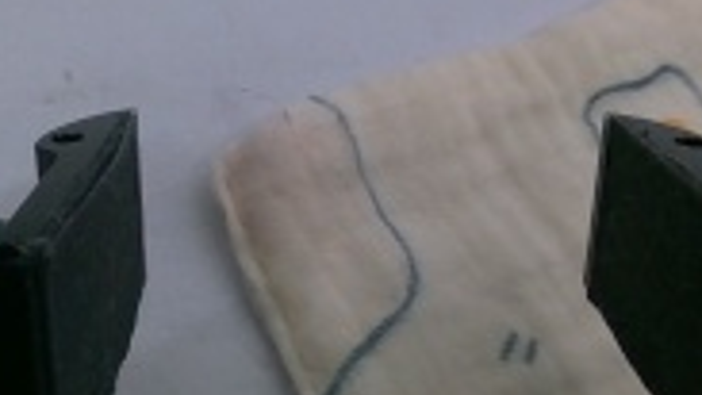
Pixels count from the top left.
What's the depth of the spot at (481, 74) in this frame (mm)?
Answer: 142 mm
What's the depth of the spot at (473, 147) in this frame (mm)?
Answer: 135 mm
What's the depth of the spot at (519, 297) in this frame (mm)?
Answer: 125 mm
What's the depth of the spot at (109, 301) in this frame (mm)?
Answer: 81 mm
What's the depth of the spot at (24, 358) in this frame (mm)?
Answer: 64 mm
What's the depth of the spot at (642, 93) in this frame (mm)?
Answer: 146 mm
